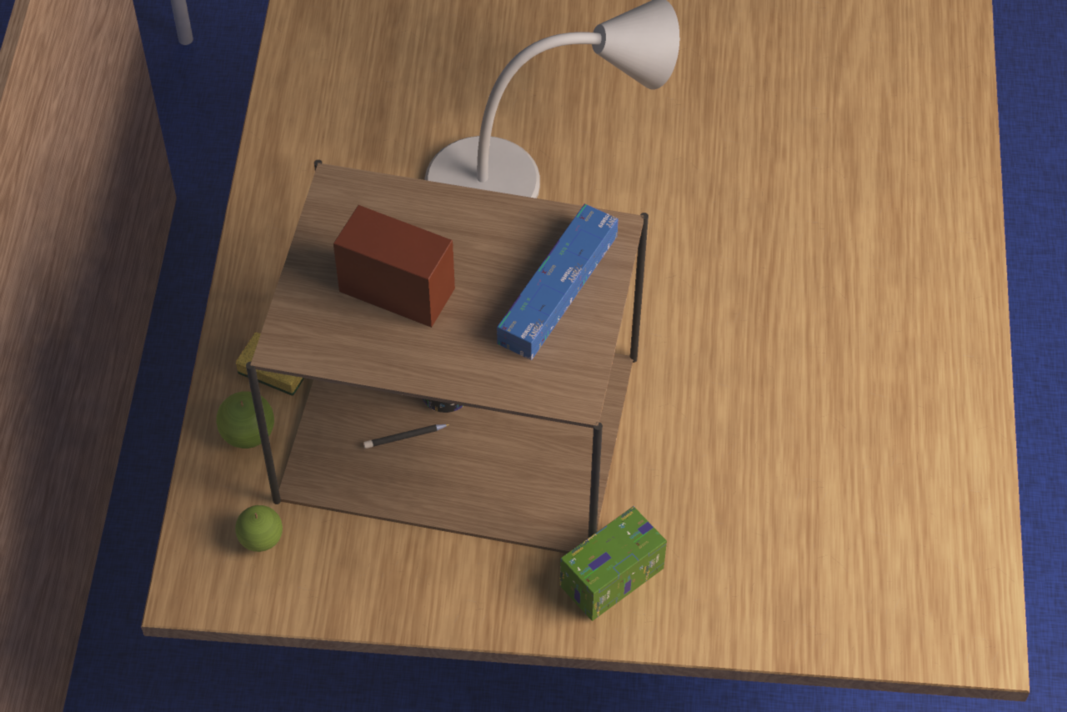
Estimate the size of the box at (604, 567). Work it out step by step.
Real size ≈ 13.8 cm
Opposite edges: (568, 595), (656, 530)
Size in pixels = √((656 − 568)² + (595 − 530)²) = 109 px
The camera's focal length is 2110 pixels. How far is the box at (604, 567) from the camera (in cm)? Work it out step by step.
Depth = focal length × real size / size in pixels = 2110 × 13.8 / 109 = 267.1 cm
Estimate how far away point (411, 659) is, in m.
3.370
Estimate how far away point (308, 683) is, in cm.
334.6
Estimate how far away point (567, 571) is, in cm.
263.9
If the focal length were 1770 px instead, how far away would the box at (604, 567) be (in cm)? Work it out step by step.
Depth = focal length × real size / size in pixels = 1770 × 13.8 / 109 = 224.1 cm
